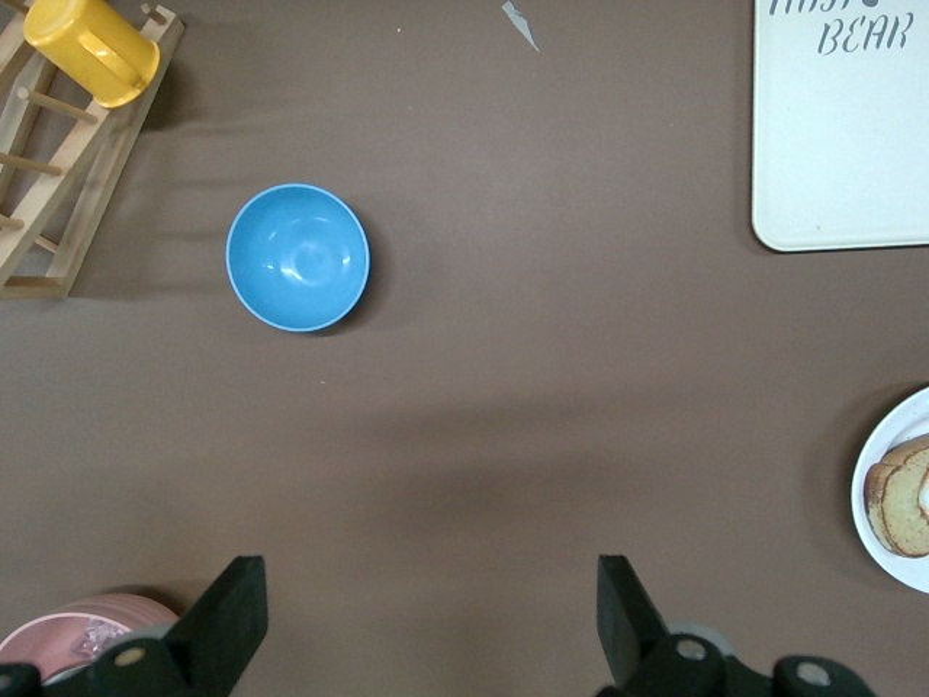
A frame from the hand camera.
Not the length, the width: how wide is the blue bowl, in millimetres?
approx. 132 millimeters

